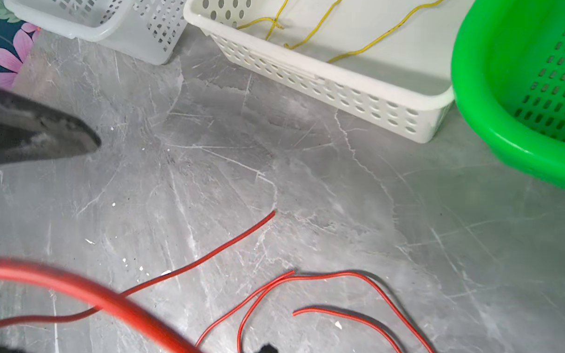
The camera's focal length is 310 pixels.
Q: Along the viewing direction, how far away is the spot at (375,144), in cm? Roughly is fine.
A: 30
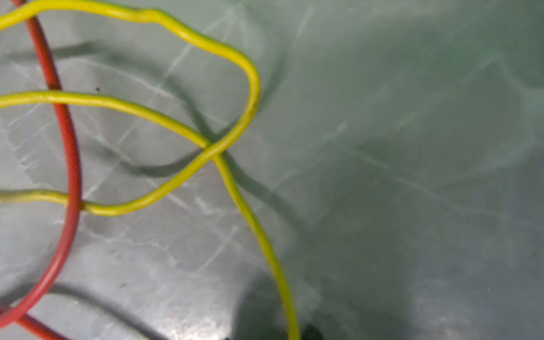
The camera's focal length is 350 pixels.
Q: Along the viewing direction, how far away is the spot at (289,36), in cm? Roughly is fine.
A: 9
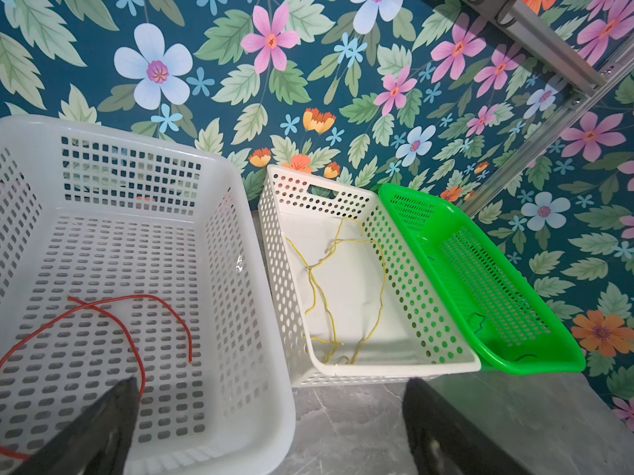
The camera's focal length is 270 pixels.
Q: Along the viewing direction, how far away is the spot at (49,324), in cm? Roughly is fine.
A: 23
